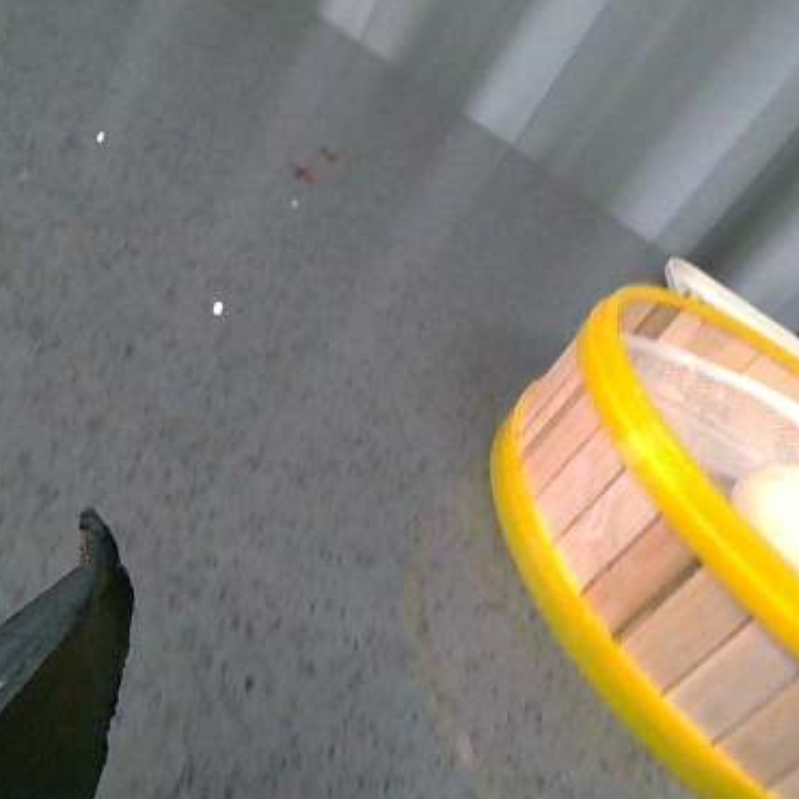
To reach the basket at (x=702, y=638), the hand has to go right.
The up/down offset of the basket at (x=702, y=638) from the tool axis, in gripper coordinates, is 10 centimetres down.
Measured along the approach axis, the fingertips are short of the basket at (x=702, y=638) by 9 centimetres.
